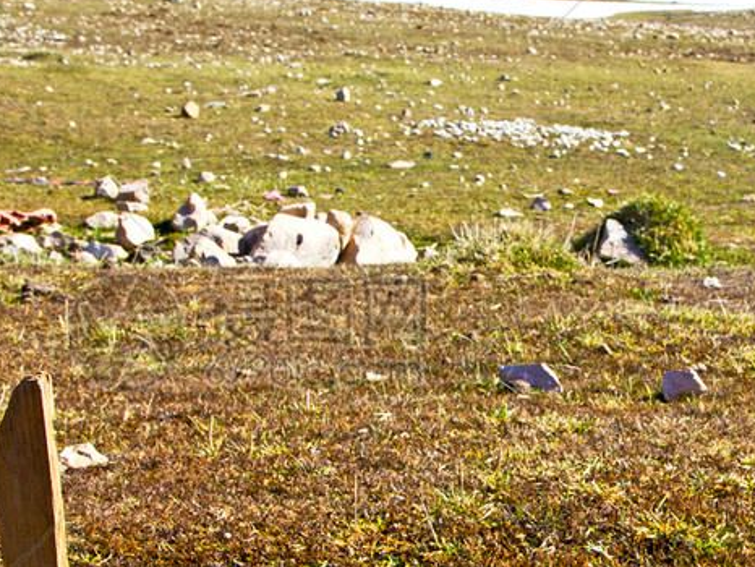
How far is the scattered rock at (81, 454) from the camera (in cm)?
606.6
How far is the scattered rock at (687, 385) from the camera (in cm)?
717.6
